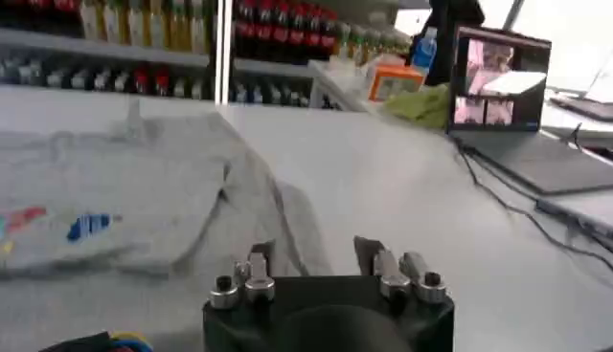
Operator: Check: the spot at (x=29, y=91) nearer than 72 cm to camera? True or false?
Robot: True
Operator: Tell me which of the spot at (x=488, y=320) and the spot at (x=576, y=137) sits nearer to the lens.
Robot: The spot at (x=488, y=320)
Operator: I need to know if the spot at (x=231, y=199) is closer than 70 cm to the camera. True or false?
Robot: True
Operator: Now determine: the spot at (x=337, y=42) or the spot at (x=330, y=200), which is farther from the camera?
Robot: The spot at (x=337, y=42)
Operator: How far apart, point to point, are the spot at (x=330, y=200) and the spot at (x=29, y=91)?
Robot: 53.6 cm
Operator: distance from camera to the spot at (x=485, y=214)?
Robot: 45.3 cm
